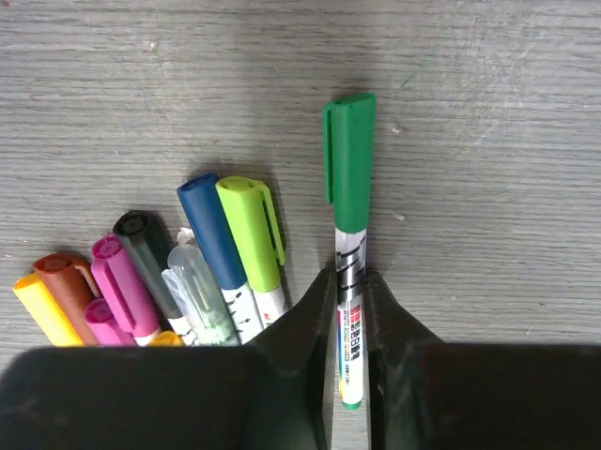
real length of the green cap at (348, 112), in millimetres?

40 millimetres.

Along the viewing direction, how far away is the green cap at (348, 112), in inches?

4.1 inches.

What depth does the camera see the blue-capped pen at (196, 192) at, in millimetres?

120 millimetres.

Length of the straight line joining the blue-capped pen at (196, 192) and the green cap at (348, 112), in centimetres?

5.2 centimetres.

